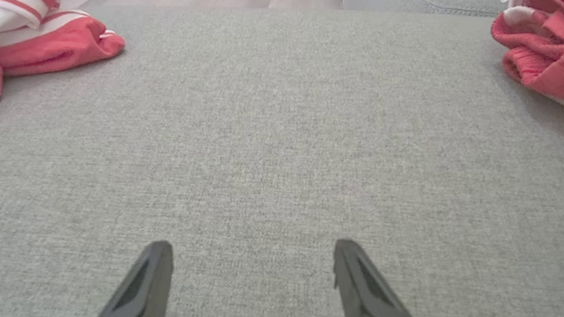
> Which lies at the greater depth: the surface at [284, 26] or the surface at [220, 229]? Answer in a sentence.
It's the surface at [284, 26].
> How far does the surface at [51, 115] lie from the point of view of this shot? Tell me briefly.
Approximately 219 millimeters.
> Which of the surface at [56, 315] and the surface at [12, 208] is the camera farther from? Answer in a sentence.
It would be the surface at [12, 208].
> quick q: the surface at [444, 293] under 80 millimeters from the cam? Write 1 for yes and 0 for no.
0
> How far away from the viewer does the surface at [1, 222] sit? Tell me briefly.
Around 155 millimeters.
